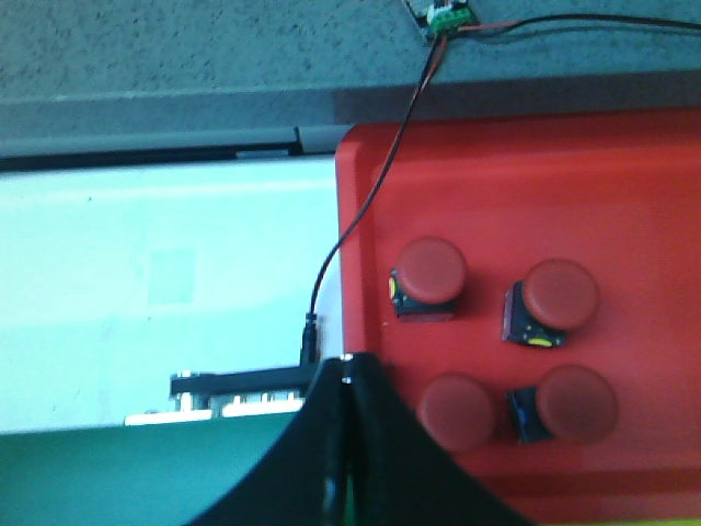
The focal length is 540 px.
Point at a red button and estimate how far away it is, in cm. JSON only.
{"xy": [432, 267], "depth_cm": 28.7}
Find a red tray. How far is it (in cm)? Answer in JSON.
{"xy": [597, 191], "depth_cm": 38.1}
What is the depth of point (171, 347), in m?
0.355
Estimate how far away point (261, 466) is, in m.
0.074
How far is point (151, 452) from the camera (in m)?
0.266
